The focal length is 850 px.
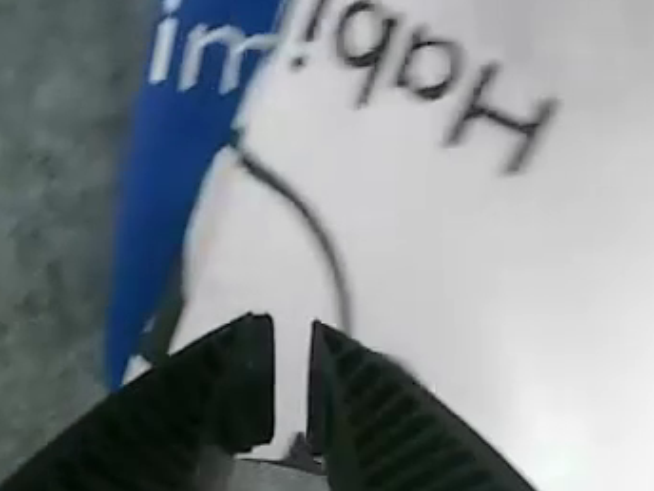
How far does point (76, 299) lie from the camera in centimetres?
21.5

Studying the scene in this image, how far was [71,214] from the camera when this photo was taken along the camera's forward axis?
0.206 m

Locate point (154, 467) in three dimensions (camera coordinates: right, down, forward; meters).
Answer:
(-0.020, 0.025, 0.100)

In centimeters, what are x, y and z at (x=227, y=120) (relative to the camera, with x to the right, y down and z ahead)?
(-2.1, -2.6, 17.7)

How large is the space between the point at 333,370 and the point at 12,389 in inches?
5.29

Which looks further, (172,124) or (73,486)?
(172,124)

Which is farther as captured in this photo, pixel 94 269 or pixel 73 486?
pixel 94 269

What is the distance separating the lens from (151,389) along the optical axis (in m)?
0.113

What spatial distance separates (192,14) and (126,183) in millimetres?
40

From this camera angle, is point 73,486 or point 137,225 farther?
point 137,225

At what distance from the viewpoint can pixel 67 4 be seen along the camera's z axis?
0.186 m

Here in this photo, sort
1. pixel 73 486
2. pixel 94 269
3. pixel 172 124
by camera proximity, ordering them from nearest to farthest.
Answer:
pixel 73 486
pixel 172 124
pixel 94 269

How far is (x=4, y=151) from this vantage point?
19.9 centimetres

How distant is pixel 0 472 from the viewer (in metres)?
0.237

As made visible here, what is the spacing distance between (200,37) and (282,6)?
1.7 cm

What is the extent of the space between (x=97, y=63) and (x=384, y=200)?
71 millimetres

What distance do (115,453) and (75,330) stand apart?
0.125 meters

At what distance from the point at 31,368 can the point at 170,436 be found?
0.430ft

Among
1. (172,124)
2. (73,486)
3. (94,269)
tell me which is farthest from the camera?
(94,269)

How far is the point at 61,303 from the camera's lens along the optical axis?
216 millimetres

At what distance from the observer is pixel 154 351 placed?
7.74 inches

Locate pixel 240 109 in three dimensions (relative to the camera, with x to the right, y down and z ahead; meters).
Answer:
(-0.018, -0.028, 0.176)

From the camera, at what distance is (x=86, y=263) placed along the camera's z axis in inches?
8.31
